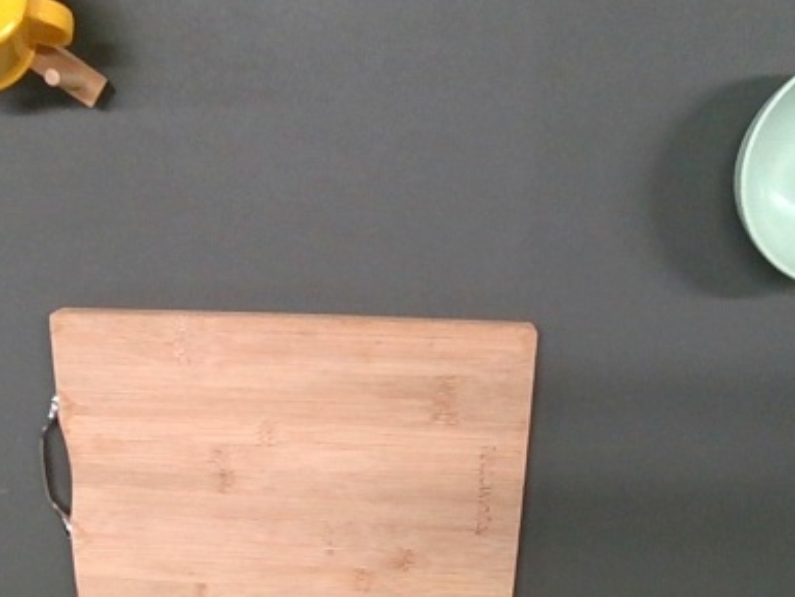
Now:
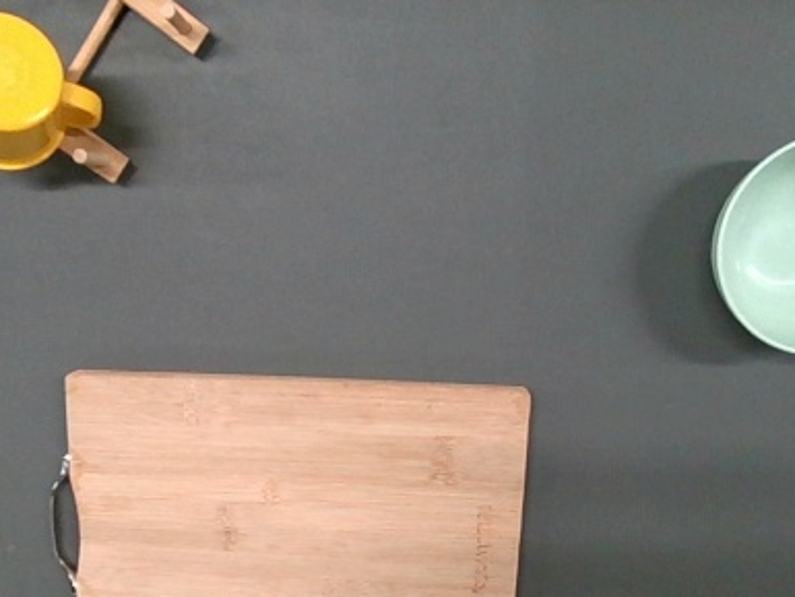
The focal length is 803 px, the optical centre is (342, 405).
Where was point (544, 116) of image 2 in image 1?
[556, 27]
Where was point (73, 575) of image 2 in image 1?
[66, 518]
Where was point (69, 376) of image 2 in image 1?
[53, 315]
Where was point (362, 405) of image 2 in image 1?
[360, 343]
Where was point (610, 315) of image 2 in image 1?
[623, 245]
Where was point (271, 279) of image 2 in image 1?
[263, 210]
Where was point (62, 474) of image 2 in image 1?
[51, 416]
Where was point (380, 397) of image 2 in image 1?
[380, 334]
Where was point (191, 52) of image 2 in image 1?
out of view
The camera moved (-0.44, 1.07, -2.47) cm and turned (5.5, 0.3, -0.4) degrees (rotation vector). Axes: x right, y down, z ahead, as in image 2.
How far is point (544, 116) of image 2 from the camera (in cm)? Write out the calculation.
In image 1: (556, 27)
Lens distortion: small
Without the rotation = (556, 27) rotated by (-5.5, -0.3, 0.4) degrees = (546, 119)
Parallax in y = 119 - 116 = 3 px, too small to triangulate
Estimated depth ≈ 53.1 cm
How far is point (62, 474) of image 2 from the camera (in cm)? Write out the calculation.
In image 1: (51, 416)
Lens distortion: small
Without the rotation = (51, 416) rotated by (-5.5, -0.3, 0.4) degrees = (44, 491)
Parallax in x = 44 - 62 = -18 px
Pixels from centre = 44 - 342 = -298 px
Depth = (focal length × move right - pixels from centre × move ahead) / parallax = (803 × (-0.44) - (-298) × (-2.47)) / (-18) = (-353.32 - 736.06) / (-18) = -1089.38 / (-18) = 60.5 cm
